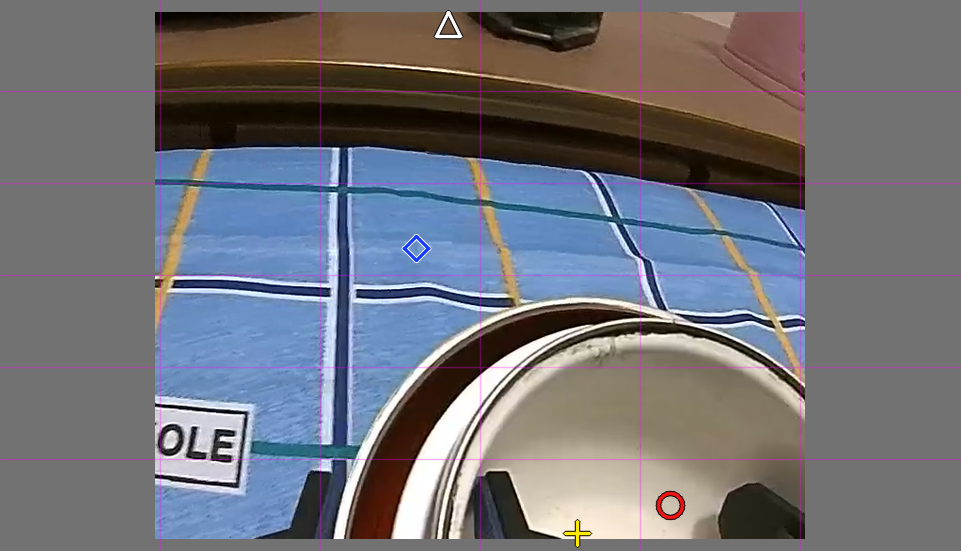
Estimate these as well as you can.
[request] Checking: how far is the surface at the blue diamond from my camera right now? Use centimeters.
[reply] about 27.7 cm
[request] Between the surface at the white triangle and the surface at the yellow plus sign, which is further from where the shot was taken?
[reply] the surface at the white triangle
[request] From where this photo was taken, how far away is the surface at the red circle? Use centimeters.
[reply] about 13.7 cm
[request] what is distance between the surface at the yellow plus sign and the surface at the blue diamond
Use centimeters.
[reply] about 17.4 cm
